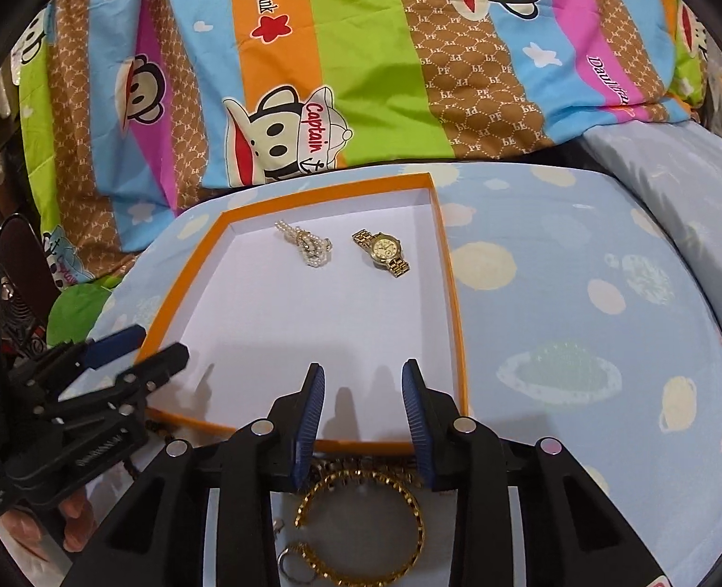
closer to camera (the spot at pixel (473, 472) vs the spot at pixel (250, 385))	The spot at pixel (473, 472).
distance camera to the spot at pixel (558, 353)	12.9 cm.
camera range to the spot at pixel (535, 144)	28.5 cm.
estimated depth of the spot at pixel (432, 128)	35.6 cm.
